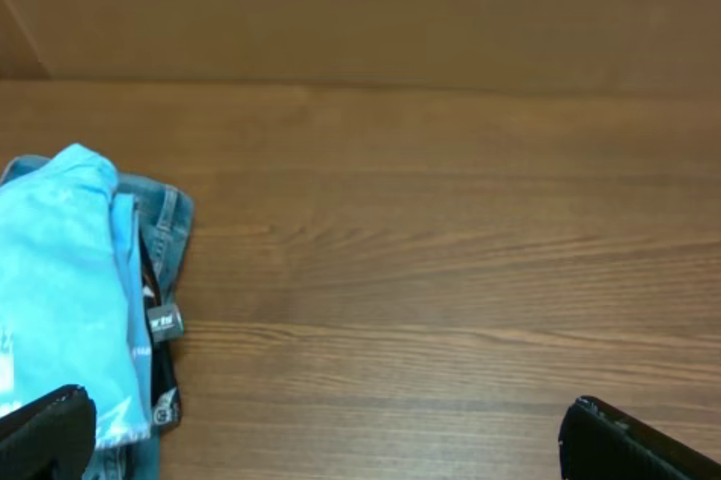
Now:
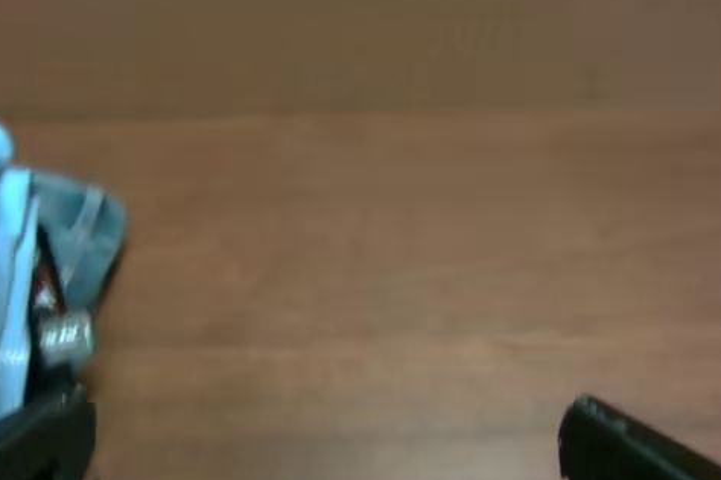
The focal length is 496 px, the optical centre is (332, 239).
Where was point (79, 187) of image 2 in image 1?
[159, 186]
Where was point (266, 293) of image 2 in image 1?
[306, 278]
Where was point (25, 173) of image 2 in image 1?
[129, 196]
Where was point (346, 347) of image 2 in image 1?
[365, 329]
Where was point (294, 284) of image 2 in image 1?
[327, 271]
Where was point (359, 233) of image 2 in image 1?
[383, 225]
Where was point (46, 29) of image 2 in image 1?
[109, 5]
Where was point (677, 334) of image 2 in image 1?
[621, 339]
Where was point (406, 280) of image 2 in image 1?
[417, 274]
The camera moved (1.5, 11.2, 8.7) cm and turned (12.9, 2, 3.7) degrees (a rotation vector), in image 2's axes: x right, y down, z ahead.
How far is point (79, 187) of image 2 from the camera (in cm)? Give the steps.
Match in image 1: (159, 186)
Lens distortion: small
With the camera's turn undone = (159, 186) rotated by (-12.9, -2, -3.7) degrees = (139, 310)
Disparity in y = 310 - 187 = 123 px
Pixels from centre = 310 - 239 = 71 px
Depth = (focal length × move down - pixels from centre × move ahead) / disparity = (496 × 11.2 - 71 × 8.7) / 123 = (5555.2 - 617.7) / 123 = 4937.5 / 123 = 40.1 cm
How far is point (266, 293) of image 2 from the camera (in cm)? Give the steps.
Match in image 1: (306, 278)
Lens distortion: small
With the camera's turn undone = (306, 278) rotated by (-12.9, -2, -3.7) degrees = (293, 397)
Disparity in y = 397 - 293 = 104 px
Pixels from centre = 397 - 239 = 158 px
Depth = (focal length × move down - pixels from centre × move ahead) / disparity = (496 × 11.2 - 158 × 8.7) / 104 = (5555.2 - 1374.6) / 104 = 4180.6 / 104 = 40.2 cm
